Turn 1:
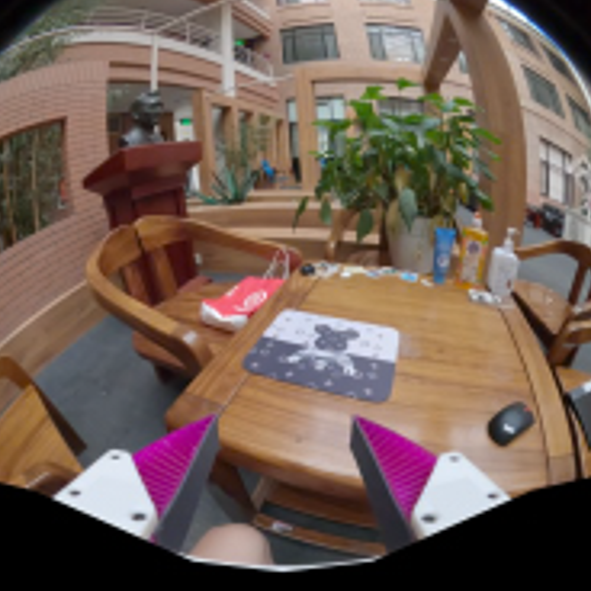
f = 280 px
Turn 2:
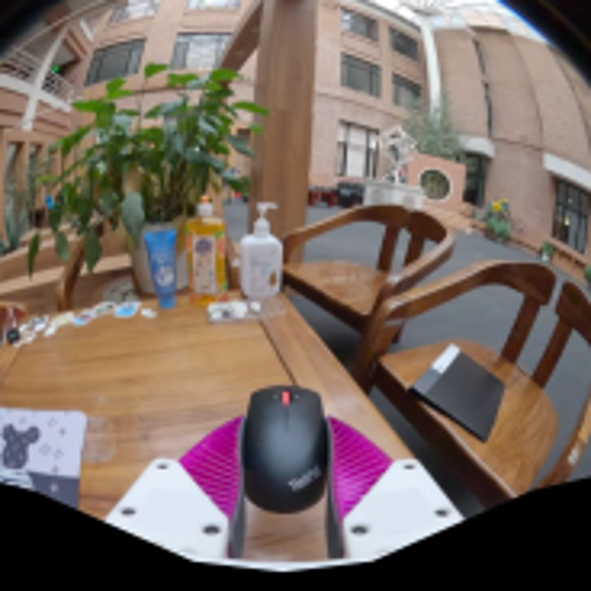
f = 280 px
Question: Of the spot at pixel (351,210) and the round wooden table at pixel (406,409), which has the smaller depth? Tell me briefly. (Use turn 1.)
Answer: It's the round wooden table at pixel (406,409).

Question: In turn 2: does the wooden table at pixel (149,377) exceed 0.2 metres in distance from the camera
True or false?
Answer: True.

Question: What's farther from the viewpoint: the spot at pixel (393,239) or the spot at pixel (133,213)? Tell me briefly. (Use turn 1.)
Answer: The spot at pixel (133,213) is the farther one.

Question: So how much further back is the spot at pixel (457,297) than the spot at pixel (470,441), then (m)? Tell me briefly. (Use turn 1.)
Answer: Roughly 0.374 metres.

